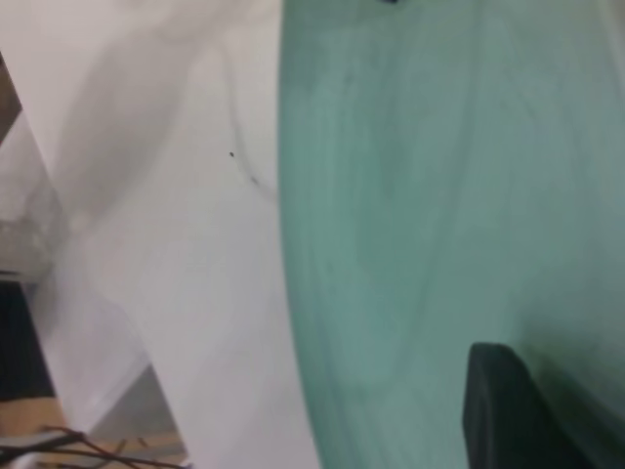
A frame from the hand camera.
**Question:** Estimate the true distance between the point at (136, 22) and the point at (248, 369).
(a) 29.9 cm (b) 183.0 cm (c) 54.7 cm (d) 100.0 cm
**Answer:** (a) 29.9 cm

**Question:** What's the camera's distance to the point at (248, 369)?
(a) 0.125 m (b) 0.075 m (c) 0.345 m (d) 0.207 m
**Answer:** (c) 0.345 m

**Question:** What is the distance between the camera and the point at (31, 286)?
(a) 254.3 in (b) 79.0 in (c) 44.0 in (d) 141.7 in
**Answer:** (c) 44.0 in

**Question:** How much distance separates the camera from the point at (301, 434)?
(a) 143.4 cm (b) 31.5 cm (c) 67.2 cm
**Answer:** (b) 31.5 cm

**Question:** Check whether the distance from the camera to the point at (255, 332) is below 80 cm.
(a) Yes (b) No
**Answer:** (a) Yes

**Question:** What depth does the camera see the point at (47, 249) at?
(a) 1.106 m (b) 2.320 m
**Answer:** (a) 1.106 m

